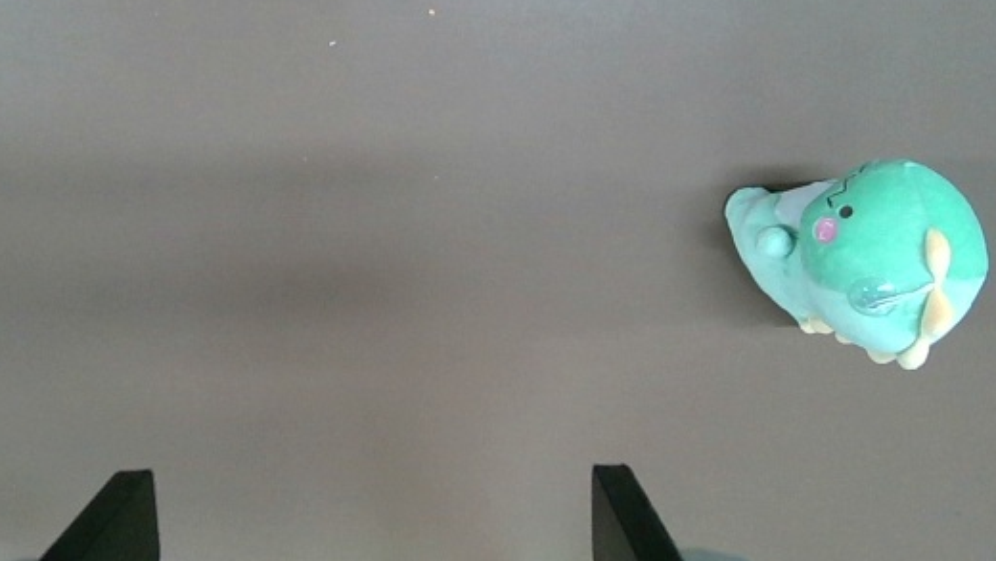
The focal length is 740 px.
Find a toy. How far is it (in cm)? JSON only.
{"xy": [872, 257], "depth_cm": 44.7}
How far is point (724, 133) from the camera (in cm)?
60.0
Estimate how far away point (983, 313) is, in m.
0.623
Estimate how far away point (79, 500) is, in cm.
69.5
